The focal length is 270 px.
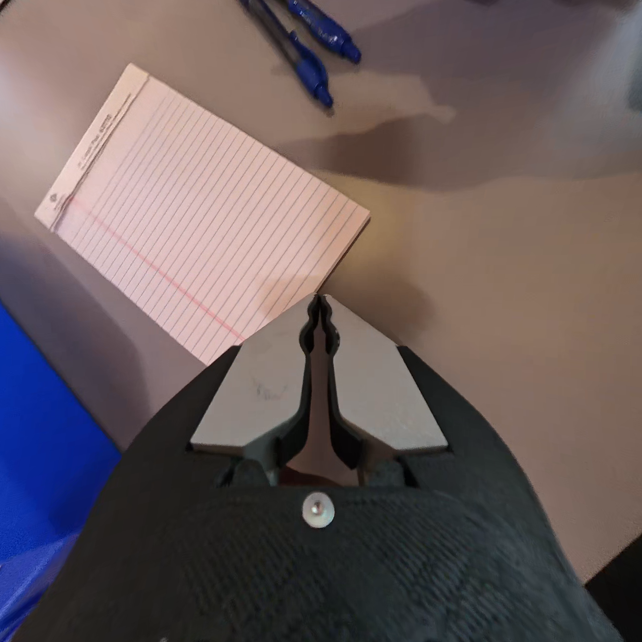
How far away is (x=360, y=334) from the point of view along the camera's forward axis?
0.335ft

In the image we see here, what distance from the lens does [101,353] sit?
0.599ft

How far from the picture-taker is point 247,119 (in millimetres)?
173

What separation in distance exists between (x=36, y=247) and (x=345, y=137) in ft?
0.767

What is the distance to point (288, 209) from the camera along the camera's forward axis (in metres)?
0.163

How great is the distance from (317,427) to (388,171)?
150mm

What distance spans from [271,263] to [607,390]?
0.181m

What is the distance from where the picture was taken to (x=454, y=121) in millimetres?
148

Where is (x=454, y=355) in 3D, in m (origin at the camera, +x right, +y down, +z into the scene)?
(0.069, 0.018, 0.141)

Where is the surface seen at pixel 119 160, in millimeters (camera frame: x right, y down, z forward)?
(-141, -113, 191)

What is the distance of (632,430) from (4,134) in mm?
450

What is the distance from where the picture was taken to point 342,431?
2.80 inches

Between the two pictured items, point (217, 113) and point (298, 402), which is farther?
point (217, 113)

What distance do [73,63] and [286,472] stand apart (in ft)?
1.087

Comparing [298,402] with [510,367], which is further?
[510,367]

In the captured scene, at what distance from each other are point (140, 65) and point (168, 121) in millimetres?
53

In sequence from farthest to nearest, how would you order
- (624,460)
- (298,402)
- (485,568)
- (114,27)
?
(114,27) → (624,460) → (298,402) → (485,568)

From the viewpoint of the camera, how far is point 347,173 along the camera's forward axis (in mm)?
158

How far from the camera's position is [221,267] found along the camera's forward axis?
17.0 centimetres

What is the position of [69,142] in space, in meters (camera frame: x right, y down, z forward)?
(-0.186, -0.133, 0.201)

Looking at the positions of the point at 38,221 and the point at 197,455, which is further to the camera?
the point at 38,221

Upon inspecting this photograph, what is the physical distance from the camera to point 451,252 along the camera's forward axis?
14.4 centimetres

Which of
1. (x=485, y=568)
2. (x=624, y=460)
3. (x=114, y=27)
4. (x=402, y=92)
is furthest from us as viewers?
(x=114, y=27)
